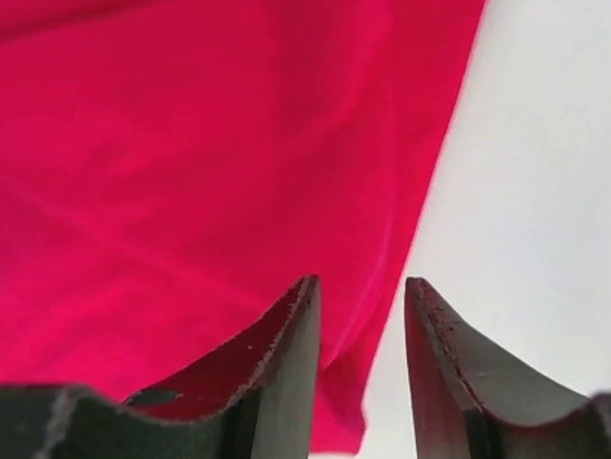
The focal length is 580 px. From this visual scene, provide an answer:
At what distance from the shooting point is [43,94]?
20.3 centimetres

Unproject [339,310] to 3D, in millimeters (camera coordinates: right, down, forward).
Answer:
(14, 33, 239)

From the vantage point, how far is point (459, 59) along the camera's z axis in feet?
0.68

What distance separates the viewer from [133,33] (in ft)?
0.64

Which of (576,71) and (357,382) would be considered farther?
(357,382)

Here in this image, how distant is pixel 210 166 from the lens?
0.22 m

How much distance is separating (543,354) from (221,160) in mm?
183

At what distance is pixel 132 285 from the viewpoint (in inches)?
9.28

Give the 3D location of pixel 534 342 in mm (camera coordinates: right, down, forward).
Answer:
(112, 55, 273)

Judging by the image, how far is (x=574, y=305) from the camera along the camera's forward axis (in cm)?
26.3

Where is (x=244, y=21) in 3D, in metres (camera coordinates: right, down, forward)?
(-0.020, -0.070, 0.196)

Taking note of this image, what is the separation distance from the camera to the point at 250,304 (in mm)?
239

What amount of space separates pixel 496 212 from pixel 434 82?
0.07m

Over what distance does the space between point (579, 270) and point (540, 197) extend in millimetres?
44

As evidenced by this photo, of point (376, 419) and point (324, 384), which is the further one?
point (376, 419)

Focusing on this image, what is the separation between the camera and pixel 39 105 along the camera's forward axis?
0.669 feet

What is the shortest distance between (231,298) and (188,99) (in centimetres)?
8.0

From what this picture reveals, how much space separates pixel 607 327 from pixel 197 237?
0.647 feet

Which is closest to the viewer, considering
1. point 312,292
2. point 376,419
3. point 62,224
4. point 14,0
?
point 312,292

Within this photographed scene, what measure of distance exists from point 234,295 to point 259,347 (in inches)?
5.61

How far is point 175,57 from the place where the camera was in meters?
0.20

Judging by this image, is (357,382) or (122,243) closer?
(122,243)

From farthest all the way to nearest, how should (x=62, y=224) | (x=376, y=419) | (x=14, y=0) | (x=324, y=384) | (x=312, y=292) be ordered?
(x=376, y=419), (x=324, y=384), (x=62, y=224), (x=14, y=0), (x=312, y=292)
